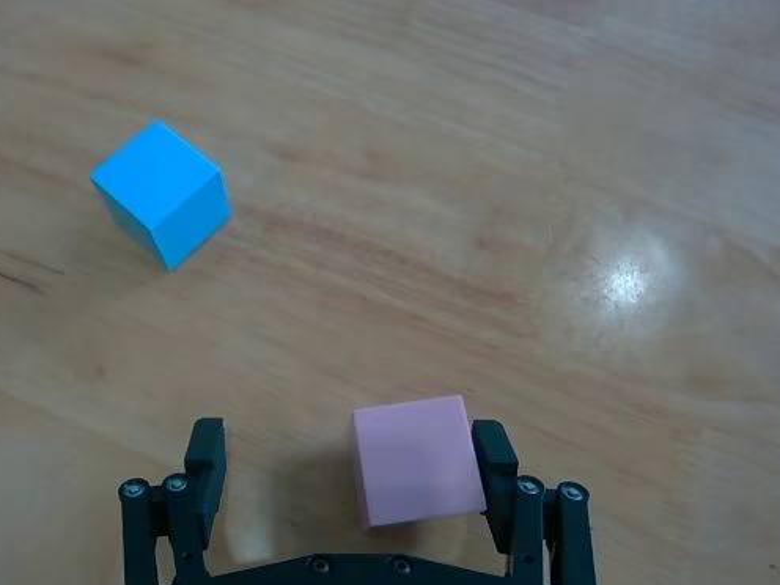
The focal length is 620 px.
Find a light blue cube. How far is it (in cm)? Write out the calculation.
Pixel: (161, 187)
Endpoints: (121, 148), (210, 237)
Apparent span = sqrt((210 - 121)^2 + (237 - 148)^2) = 126 px
True span ≈ 4.2 cm
Depth = focal length * true span / apparent span = 620 * 4.2 / 126 = 20.7 cm
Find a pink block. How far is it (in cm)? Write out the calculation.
Pixel: (415, 456)
Endpoints: (408, 403), (424, 518)
Apparent span = sqrt((424 - 408)^2 + (518 - 403)^2) = 116 px
True span ≈ 2.9 cm
Depth = focal length * true span / apparent span = 620 * 2.9 / 116 = 15.5 cm
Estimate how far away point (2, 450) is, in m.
0.191
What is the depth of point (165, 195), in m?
0.193
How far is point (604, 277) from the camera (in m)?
0.215
